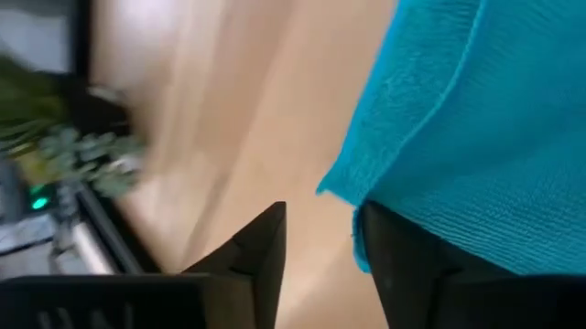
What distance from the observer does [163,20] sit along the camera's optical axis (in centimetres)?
23.3

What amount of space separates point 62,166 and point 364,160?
26.1 centimetres

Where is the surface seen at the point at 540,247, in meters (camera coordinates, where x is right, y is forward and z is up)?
(0.093, 0.112, -0.030)

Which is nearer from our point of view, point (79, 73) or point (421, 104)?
point (421, 104)

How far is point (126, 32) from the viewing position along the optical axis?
27.0 centimetres

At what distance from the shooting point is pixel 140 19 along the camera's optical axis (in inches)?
9.94

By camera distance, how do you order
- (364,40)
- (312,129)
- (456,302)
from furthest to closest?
(312,129) > (364,40) > (456,302)

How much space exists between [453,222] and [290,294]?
12.5 cm

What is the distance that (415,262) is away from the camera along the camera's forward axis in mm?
68

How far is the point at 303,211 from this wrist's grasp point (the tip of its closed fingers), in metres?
0.075

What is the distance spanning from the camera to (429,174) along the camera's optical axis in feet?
0.426

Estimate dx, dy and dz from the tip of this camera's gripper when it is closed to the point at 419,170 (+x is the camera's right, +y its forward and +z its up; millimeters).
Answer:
(45, 22, 18)

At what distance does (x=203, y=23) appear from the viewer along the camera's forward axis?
20.5 cm

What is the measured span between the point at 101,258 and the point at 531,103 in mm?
474

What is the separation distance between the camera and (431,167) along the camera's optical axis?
0.129m

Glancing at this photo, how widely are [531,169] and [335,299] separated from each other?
126 mm

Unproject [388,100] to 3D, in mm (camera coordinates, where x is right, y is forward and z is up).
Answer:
(42, 135, 31)

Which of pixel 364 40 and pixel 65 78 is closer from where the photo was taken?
pixel 364 40

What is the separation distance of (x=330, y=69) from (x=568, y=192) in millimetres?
111

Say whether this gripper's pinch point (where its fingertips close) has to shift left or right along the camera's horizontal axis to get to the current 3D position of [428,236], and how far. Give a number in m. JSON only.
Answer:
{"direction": "right", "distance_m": 0.025}

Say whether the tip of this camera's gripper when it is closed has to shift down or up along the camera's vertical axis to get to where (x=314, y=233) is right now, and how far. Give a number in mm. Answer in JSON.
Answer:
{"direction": "down", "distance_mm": 21}

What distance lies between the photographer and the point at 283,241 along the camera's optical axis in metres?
0.092

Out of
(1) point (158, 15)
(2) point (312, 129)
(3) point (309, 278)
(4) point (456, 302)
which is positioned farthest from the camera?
(1) point (158, 15)

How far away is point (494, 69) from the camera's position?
0.110m

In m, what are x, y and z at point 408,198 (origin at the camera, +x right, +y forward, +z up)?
(0.052, 0.136, -0.014)

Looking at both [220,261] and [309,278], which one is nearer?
[220,261]

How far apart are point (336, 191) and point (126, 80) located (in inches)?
9.69
